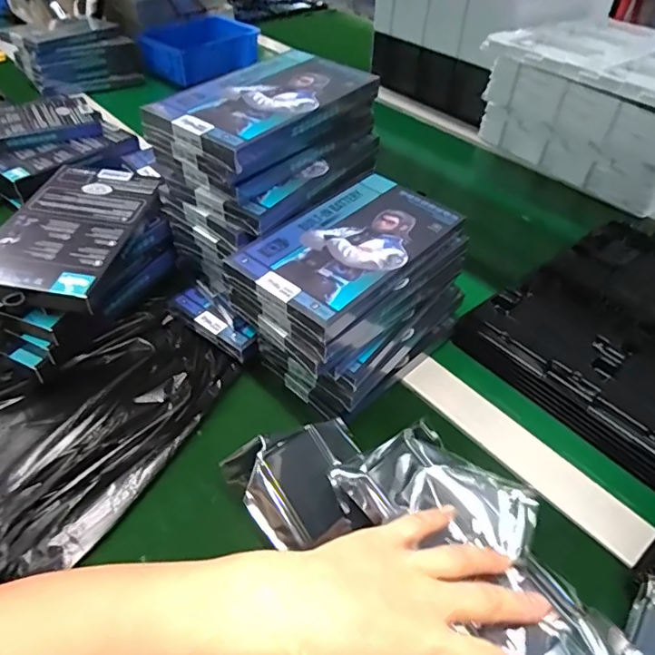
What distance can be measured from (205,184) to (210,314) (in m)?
0.126

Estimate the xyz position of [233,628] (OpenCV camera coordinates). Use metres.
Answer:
(-0.044, 0.142, 0.247)

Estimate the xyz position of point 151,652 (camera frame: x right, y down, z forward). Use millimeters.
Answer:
(-83, 152, 244)

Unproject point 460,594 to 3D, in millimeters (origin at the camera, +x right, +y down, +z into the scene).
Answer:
(72, 146, 284)

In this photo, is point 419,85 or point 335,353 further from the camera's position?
point 419,85

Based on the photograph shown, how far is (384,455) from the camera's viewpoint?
1.191ft

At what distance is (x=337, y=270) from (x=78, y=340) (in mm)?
244

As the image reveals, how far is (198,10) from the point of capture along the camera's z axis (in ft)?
3.307

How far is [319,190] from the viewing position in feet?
1.376

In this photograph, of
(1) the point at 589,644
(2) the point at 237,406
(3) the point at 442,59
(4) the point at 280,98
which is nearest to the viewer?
(1) the point at 589,644

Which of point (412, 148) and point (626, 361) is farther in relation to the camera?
point (412, 148)

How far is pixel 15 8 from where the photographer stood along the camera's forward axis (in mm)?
1057

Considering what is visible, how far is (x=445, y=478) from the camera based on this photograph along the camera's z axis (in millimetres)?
357

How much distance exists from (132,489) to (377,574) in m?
0.196

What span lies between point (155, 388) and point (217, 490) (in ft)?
0.348

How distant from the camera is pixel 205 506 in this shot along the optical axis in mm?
376

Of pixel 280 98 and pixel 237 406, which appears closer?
pixel 280 98

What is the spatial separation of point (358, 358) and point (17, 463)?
0.262 m

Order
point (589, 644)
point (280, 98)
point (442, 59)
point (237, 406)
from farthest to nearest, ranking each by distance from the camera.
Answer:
point (442, 59)
point (237, 406)
point (280, 98)
point (589, 644)

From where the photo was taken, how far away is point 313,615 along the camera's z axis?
24.8 centimetres

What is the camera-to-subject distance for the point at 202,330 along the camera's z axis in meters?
0.465

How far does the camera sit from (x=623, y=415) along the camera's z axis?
40.4cm

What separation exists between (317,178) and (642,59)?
567 mm
